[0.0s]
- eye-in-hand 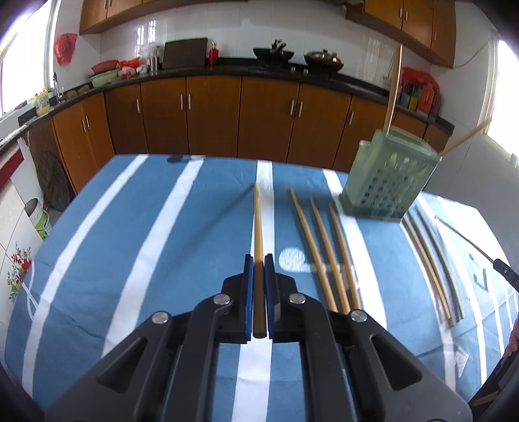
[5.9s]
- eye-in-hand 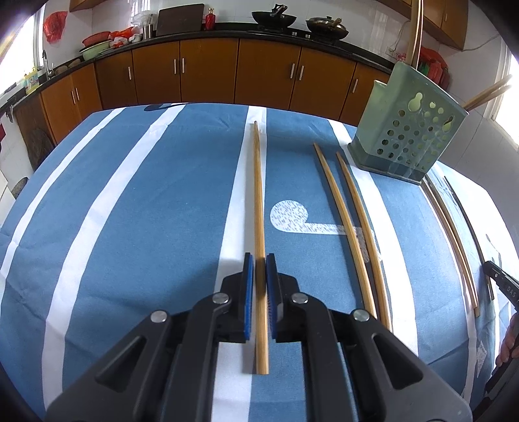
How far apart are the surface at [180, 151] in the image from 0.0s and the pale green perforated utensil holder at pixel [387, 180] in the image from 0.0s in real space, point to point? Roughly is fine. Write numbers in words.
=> One hundred fifty-two centimetres
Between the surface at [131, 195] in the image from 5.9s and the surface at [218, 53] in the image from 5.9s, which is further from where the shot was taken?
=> The surface at [218, 53] in the image from 5.9s
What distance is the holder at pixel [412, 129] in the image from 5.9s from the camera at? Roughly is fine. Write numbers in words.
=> Seventeen centimetres
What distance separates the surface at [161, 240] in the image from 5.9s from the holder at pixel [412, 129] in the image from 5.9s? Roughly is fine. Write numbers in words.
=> Twenty-eight centimetres
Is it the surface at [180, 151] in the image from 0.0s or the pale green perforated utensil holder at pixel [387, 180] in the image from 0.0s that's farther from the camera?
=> The surface at [180, 151] in the image from 0.0s
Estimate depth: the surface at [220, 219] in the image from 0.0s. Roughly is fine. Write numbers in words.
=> Twenty-six centimetres
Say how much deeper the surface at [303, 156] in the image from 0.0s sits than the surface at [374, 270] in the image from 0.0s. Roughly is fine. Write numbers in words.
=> One hundred twenty-five centimetres
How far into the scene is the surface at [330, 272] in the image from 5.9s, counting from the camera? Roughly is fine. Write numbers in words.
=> Thirteen centimetres
